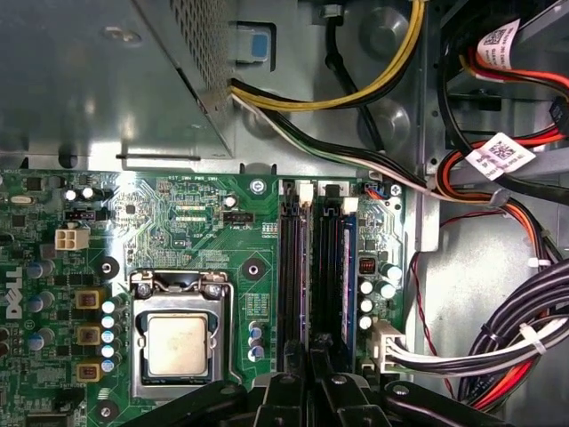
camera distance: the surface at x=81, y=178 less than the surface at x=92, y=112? No.
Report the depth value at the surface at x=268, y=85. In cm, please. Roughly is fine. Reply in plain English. That's 19 centimetres.
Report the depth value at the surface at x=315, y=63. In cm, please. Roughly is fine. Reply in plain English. It's 19 centimetres away.
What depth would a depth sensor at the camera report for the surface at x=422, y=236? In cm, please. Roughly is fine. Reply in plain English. 20 centimetres.
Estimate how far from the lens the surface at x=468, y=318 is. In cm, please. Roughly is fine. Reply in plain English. Depth: 21 centimetres.
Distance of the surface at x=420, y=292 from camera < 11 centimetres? No.
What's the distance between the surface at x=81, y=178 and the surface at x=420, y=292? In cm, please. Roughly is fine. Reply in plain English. It comes to 19 centimetres.
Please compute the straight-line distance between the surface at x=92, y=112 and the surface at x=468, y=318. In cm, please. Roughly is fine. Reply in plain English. The distance is about 22 centimetres.
